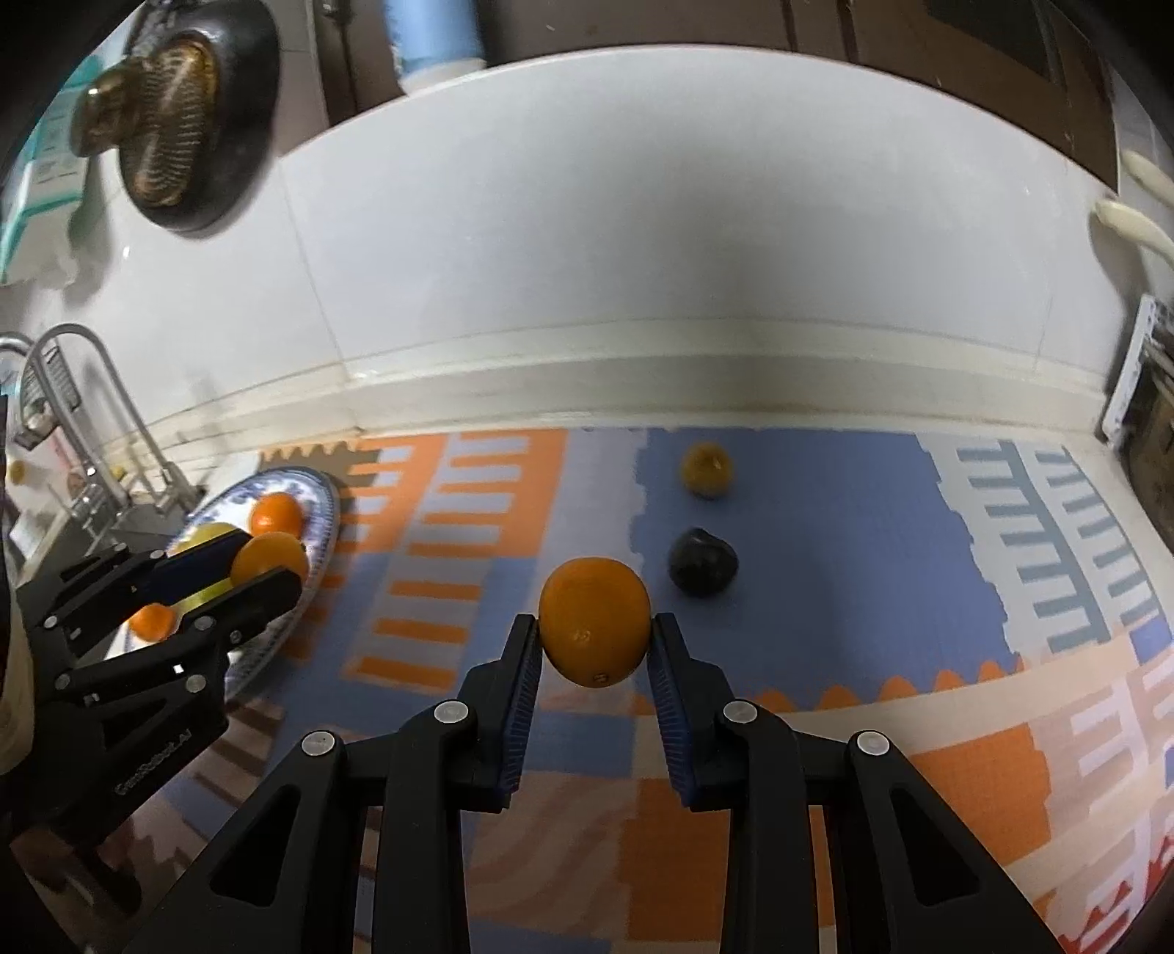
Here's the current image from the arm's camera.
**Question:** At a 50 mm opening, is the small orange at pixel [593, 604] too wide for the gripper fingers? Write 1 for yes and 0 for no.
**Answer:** 0

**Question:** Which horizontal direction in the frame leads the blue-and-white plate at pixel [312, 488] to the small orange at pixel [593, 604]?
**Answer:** Right

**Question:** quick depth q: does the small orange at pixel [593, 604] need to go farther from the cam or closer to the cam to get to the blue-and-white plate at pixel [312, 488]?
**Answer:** Farther

